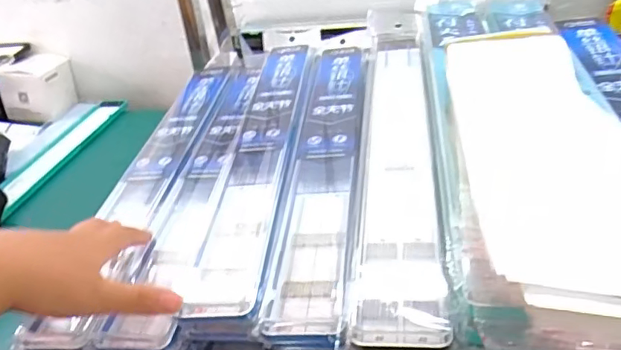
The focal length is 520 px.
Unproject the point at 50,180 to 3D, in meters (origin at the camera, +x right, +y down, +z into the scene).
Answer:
(-0.387, 0.008, 0.774)

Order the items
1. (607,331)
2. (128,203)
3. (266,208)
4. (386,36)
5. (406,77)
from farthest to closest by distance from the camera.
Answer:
(386,36), (406,77), (128,203), (266,208), (607,331)

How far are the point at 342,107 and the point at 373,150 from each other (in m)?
0.096

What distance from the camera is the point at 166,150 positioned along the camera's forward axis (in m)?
0.539

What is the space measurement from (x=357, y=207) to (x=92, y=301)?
0.195 m

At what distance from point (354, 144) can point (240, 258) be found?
15.6 centimetres

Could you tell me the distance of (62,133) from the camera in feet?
2.973

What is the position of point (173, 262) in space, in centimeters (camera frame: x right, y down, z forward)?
(-10.2, 6.5, 38.8)

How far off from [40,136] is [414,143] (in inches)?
29.12

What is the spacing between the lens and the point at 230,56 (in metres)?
0.704

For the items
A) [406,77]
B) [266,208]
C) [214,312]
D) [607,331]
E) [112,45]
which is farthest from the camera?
[112,45]

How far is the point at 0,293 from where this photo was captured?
10.46 inches

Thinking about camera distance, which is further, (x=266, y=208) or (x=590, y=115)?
(x=266, y=208)

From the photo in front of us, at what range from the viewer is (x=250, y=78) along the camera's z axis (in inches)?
26.45

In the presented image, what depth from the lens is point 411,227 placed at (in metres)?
0.362

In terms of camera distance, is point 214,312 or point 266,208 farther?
point 266,208

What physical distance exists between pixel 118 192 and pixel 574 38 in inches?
19.31

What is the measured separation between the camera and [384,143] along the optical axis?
455 millimetres

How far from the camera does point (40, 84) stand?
0.919m

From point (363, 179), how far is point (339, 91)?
6.69 inches

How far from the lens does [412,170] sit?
413 mm

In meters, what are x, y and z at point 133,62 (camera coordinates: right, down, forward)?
(-0.327, -0.207, 0.962)

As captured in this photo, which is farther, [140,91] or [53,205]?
[140,91]
